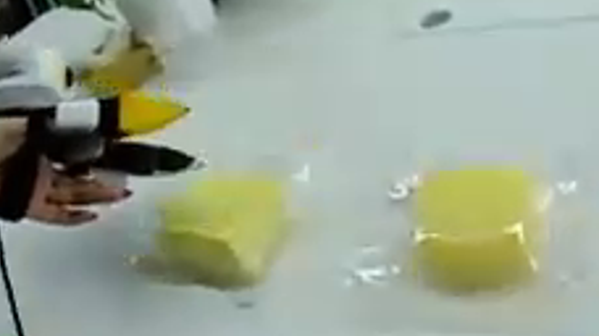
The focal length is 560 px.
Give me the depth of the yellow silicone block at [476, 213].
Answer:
Roughly 319 millimeters
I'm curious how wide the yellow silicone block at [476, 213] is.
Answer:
Roughly 76 millimeters
